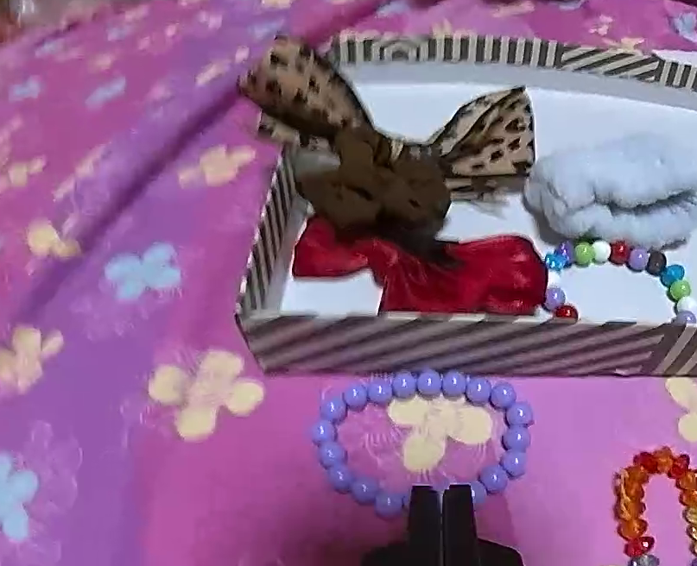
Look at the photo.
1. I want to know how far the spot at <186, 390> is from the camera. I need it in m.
0.201
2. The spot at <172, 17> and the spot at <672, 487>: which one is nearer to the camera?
spot at <672, 487>
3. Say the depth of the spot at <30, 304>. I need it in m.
0.240
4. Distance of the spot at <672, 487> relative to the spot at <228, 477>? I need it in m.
0.159
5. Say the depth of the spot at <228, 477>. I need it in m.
0.177
